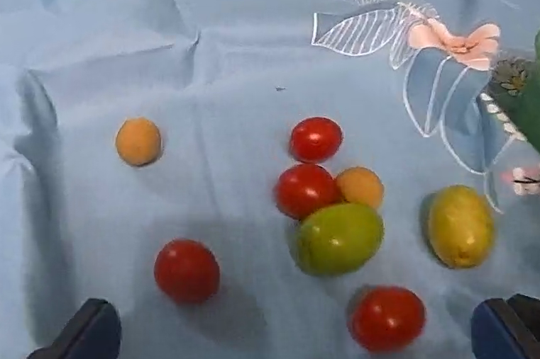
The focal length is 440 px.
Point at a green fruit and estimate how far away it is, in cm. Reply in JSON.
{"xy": [338, 237], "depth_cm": 18.8}
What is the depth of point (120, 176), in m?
0.218
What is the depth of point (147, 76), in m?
0.248
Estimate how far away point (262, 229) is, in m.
0.215
